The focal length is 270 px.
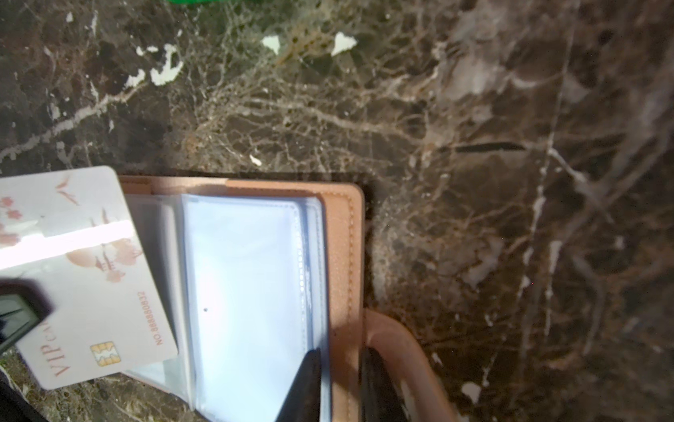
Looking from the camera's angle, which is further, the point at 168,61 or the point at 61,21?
the point at 61,21

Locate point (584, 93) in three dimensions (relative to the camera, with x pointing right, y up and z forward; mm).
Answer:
(61, 27, 65)

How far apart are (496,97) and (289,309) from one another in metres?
0.089

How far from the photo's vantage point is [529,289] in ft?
0.246

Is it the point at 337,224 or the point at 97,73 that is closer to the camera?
the point at 337,224

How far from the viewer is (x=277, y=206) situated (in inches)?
3.63

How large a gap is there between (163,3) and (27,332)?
134 mm

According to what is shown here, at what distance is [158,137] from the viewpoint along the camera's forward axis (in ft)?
0.418

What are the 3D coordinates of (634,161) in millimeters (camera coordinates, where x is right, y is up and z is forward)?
(71, 11, 63)

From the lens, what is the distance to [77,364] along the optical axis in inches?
4.59

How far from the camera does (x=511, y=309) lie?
0.253ft

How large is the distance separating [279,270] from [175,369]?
8.3 cm

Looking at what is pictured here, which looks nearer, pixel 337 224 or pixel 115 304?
pixel 337 224

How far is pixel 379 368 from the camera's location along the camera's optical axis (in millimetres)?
79

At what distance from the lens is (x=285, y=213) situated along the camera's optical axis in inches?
3.59

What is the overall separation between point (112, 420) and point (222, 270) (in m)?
0.166

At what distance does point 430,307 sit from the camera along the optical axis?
0.086 metres
